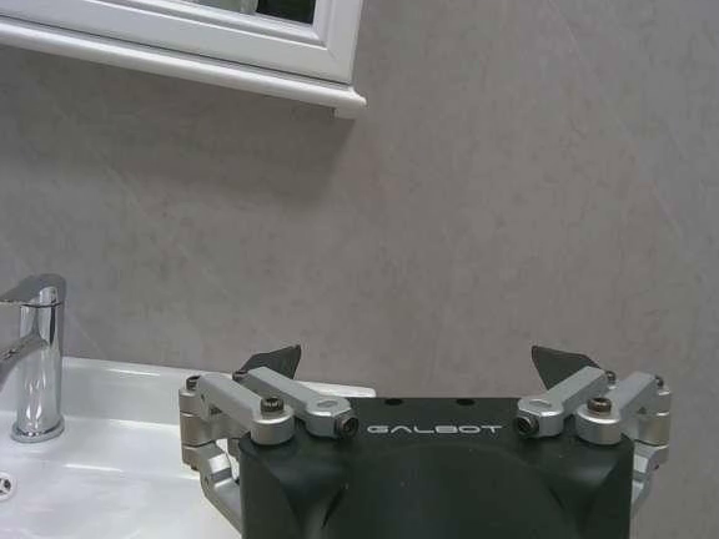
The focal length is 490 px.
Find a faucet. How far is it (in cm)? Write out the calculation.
Location: (40, 295)
Edges: (33, 276), (33, 442)
Apparent size = 442 - 276 = 166 px
True size ≈ 19.6 cm
Depth = focal length × true size / apparent size = 490 × 19.6 / 166 = 57.9 cm
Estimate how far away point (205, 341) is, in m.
0.665
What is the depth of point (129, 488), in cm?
53.9
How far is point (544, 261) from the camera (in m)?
0.728
